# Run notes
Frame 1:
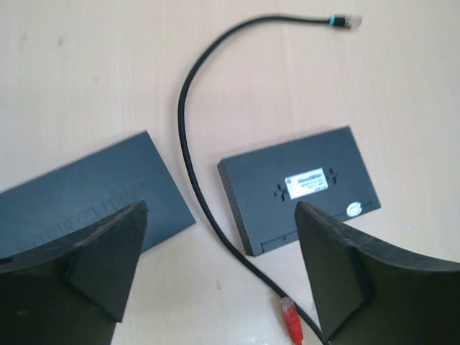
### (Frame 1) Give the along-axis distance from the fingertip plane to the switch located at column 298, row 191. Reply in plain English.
9.0 cm more.

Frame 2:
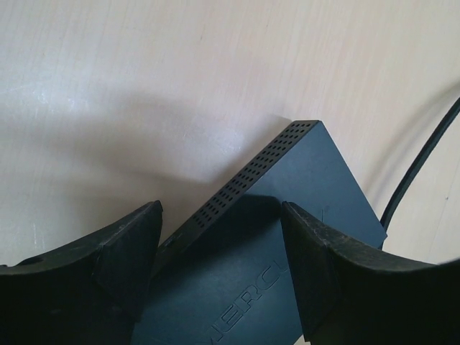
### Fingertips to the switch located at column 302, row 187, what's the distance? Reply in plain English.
It's 4.5 cm.

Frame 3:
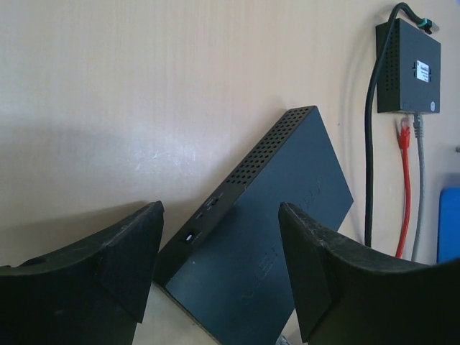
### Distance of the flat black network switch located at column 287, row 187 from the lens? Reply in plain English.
18.8 cm.

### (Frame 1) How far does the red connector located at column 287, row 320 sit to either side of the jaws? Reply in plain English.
For the red connector located at column 287, row 320: 5.9 cm right.

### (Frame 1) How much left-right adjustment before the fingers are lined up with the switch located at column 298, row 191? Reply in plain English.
Close to 7.5 cm right.

